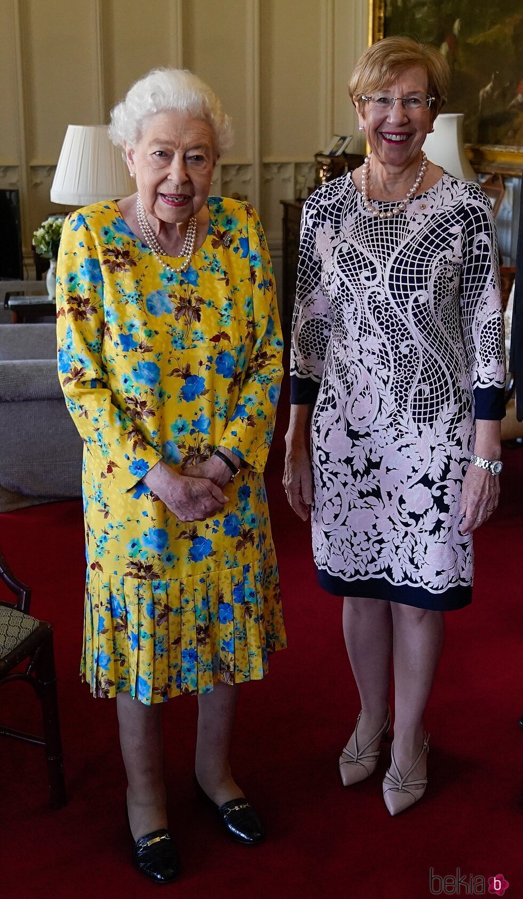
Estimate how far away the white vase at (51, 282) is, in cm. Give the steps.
Opposite edges: (52, 258), (50, 299)
True size ~ 26.1 cm
Apparent size = sqrt((52 - 50)**2 + (299 - 258)**2) = 41 px
Focal length ~ 910 px
Distance = focal length * true size / apparent size = 910 * 26.1 / 41 = 579.3 cm
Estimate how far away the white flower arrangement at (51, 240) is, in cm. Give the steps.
Opposite edges: (58, 214), (49, 260)
True size ~ 29.1 cm
Apparent size = sqrt((58 - 49)**2 + (260 - 214)**2) = 47 px
Distance = focal length * true size / apparent size = 910 * 29.1 / 47 = 563.4 cm
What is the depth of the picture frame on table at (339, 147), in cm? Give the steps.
Opposite edges: (321, 152), (352, 135)
True size ~ 28.9 cm
Apparent size = sqrt((352 - 321)**2 + (152 - 135)**2) = 35 px
Distance = focal length * true size / apparent size = 910 * 28.9 / 35 = 751.4 cm
